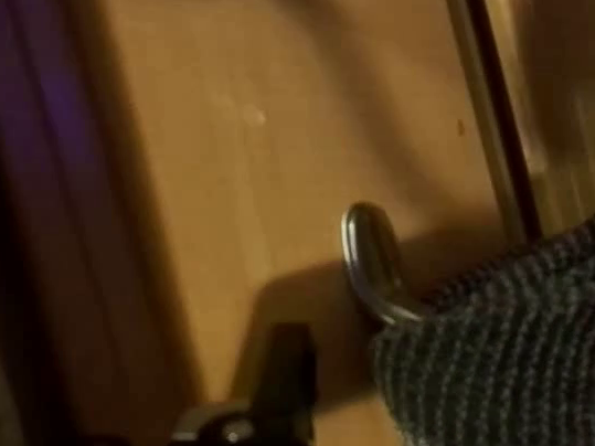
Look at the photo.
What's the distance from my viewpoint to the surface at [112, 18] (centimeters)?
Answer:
17.0 centimetres
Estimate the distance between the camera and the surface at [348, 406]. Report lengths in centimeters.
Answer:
18.5 centimetres
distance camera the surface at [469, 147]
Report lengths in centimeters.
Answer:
23.2 centimetres
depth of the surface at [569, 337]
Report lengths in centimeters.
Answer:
16.8 centimetres
